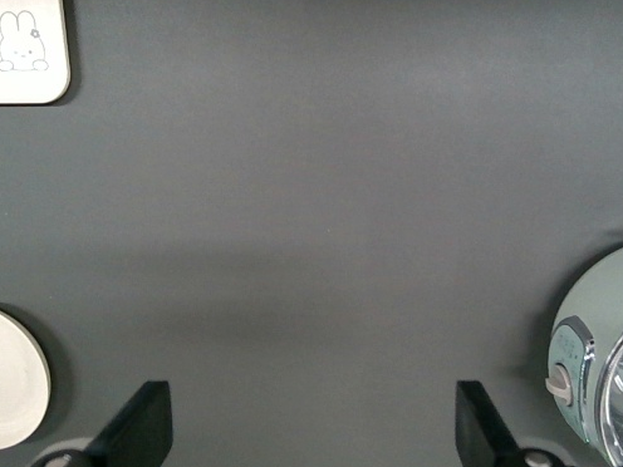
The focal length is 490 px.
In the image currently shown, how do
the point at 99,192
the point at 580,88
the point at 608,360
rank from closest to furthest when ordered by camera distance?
the point at 608,360
the point at 580,88
the point at 99,192

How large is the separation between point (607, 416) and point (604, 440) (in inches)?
0.88

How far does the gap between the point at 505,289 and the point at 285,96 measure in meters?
0.323

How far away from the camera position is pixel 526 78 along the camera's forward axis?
0.484 m

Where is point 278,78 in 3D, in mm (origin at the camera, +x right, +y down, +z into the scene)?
(-35, -165, 518)

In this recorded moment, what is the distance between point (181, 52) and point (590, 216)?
0.475m

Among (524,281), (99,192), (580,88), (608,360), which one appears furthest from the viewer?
(99,192)

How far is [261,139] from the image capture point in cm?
53.4

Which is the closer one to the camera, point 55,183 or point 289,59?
point 289,59

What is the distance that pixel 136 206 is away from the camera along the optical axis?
1.868 ft

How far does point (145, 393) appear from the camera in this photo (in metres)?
0.146

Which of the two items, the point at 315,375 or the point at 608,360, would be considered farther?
the point at 315,375

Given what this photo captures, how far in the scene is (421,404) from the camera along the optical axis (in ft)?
1.894

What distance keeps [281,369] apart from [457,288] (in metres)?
0.230

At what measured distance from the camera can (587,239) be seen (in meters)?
0.511

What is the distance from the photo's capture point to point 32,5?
530 mm

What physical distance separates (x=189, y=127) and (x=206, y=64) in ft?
0.230

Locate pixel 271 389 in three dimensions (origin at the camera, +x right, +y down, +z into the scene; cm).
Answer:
(-4.8, 19.1, 59.8)

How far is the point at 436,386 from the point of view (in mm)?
570

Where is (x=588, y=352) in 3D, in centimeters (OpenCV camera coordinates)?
(25.1, 10.8, 42.7)

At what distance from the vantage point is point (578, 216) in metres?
0.507

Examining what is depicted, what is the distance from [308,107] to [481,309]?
29.7 centimetres

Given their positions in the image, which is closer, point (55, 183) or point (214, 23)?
point (214, 23)
